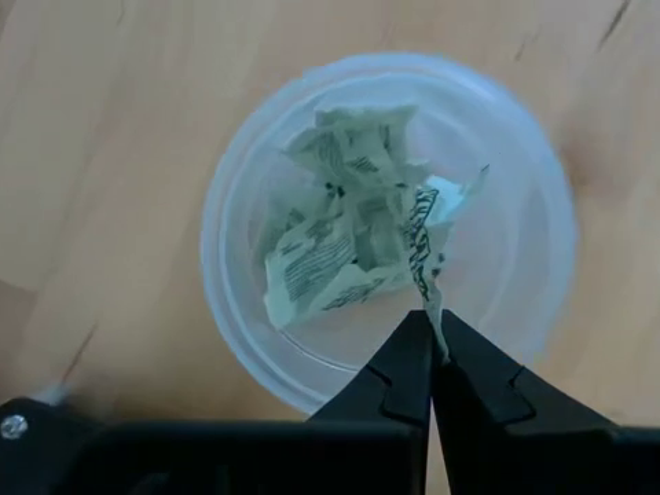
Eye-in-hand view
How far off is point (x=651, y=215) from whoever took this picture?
22.0 cm
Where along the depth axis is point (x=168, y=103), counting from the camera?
19.7 cm
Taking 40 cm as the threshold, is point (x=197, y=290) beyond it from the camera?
No
